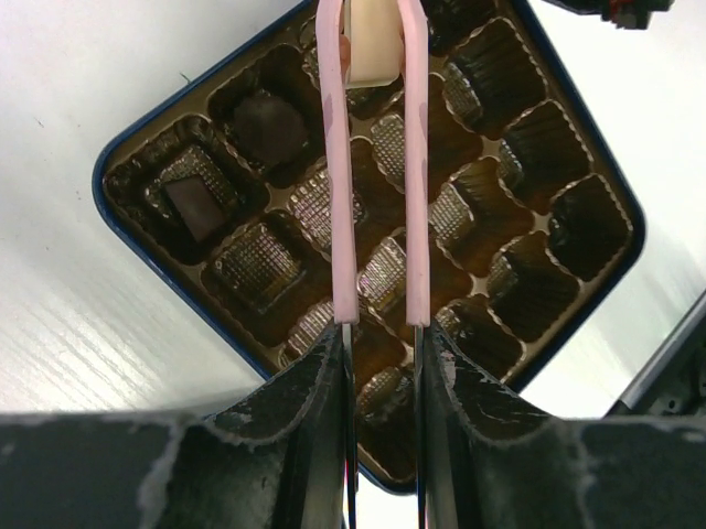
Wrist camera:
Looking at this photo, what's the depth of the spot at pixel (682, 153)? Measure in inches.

12.1 inches

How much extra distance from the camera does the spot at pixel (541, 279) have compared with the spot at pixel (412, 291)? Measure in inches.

4.2 inches

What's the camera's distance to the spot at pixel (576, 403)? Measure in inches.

11.7 inches

